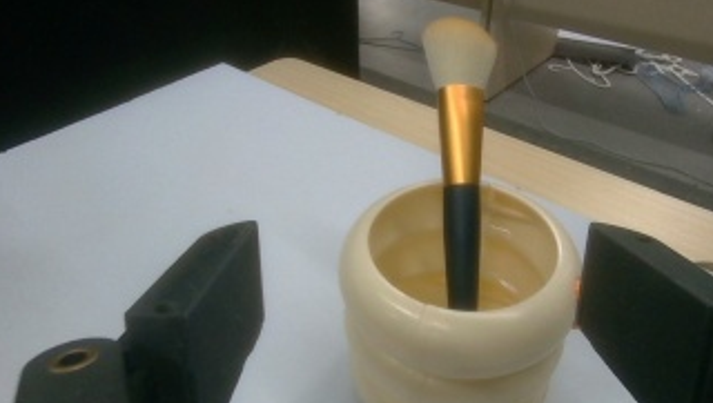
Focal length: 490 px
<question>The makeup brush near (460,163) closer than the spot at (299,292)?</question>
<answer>yes</answer>
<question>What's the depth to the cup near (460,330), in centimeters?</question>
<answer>It's about 17.3 cm away.</answer>
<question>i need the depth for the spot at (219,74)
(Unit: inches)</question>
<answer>It's 22.4 in away.</answer>
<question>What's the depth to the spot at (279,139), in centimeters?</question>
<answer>Roughly 46.0 cm.</answer>
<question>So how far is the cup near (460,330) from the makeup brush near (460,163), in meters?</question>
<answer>roughly 0.079 m</answer>
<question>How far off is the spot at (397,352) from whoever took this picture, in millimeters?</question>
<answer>The spot at (397,352) sits about 190 mm away.</answer>
